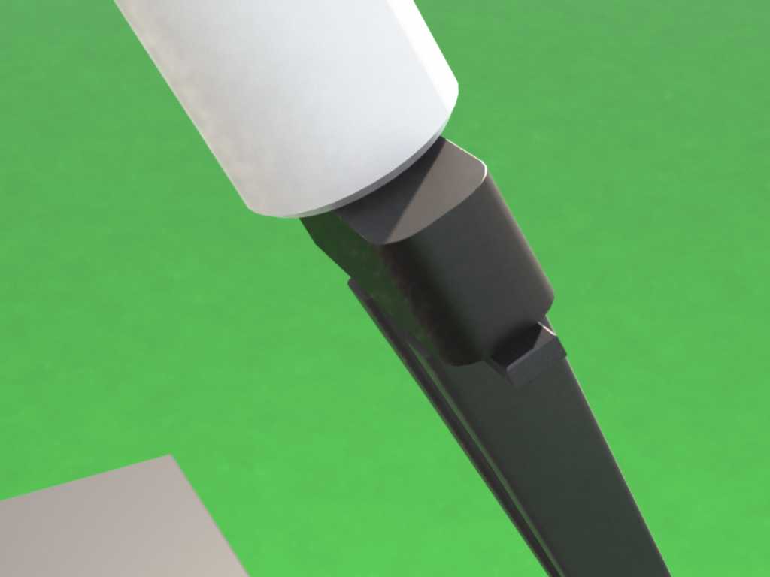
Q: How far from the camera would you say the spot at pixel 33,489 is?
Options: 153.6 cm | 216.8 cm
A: 216.8 cm
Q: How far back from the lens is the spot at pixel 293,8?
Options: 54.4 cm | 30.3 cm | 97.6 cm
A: 30.3 cm
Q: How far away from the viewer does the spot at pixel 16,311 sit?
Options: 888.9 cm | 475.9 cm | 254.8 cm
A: 254.8 cm
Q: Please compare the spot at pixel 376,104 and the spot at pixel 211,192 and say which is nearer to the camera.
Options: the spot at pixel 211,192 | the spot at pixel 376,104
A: the spot at pixel 376,104
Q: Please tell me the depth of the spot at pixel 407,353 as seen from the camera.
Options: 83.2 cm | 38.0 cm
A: 38.0 cm
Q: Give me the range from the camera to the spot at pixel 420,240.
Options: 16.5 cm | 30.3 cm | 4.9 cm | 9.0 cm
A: 30.3 cm
